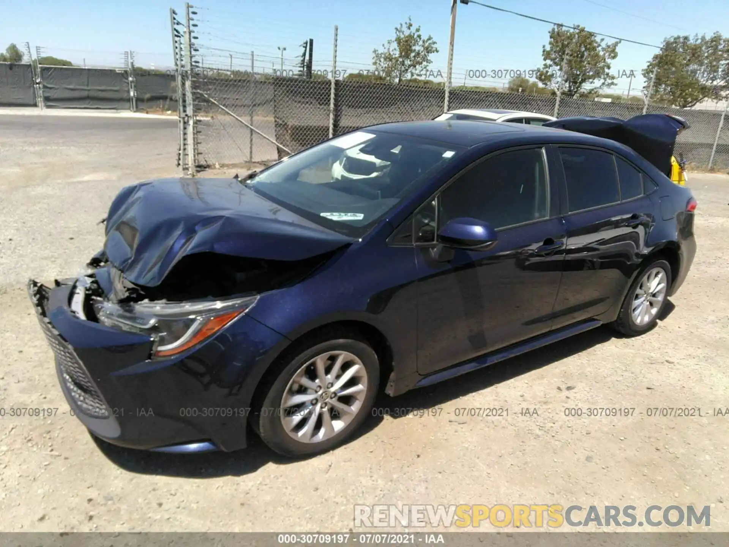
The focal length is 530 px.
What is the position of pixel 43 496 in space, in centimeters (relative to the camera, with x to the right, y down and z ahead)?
(-150, 104, 250)

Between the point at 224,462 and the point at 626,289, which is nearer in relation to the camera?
the point at 224,462

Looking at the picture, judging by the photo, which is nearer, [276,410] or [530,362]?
[276,410]

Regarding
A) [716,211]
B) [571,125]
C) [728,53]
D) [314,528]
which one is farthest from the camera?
[728,53]

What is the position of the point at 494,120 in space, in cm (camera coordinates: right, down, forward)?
(214, -252, 879)

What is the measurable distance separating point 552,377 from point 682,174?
537 cm

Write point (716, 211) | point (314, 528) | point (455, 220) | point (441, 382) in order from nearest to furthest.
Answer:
point (314, 528) < point (455, 220) < point (441, 382) < point (716, 211)

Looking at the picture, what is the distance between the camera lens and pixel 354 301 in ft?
8.75

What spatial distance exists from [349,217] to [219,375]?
1.13 m

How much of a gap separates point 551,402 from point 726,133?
17.3 metres

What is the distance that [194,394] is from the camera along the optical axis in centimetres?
242

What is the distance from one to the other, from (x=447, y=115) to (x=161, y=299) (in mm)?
7462

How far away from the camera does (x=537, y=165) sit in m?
3.57

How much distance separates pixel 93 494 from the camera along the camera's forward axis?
2523mm

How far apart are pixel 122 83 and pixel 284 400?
98.6 feet

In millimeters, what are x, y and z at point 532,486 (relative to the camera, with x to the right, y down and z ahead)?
(875, 1104, 2775)

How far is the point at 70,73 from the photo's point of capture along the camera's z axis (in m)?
26.3

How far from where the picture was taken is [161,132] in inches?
731

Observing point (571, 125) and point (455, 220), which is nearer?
point (455, 220)

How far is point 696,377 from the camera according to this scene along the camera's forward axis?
3.98 m

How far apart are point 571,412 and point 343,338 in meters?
1.71

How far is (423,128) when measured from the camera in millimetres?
3805

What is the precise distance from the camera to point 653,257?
14.2 feet
